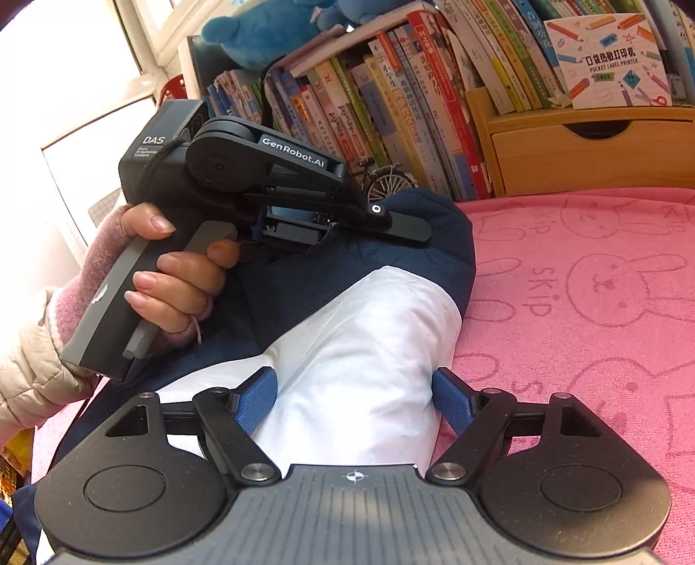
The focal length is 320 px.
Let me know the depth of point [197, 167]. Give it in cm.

14.3

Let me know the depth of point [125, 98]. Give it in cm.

58.5

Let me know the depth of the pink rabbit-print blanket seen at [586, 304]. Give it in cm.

16.0

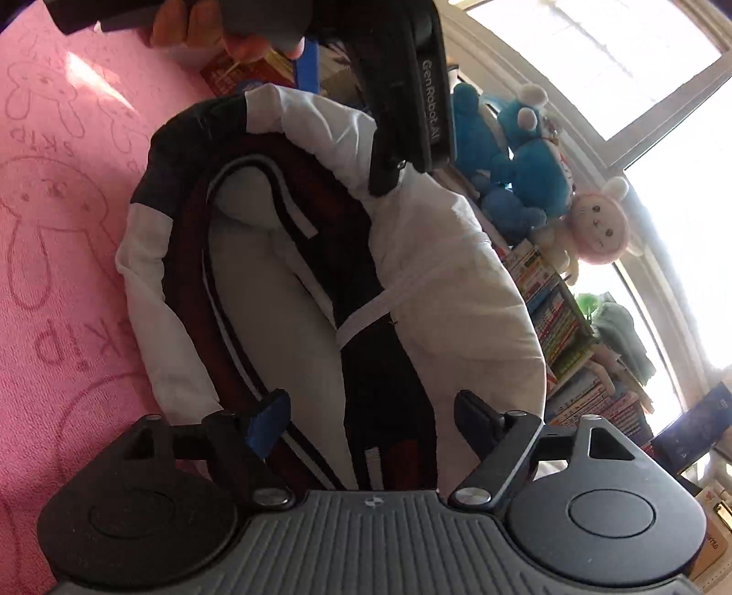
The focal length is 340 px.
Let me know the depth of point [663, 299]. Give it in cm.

60.0

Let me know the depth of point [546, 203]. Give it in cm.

53.1

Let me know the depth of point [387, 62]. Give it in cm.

12.4

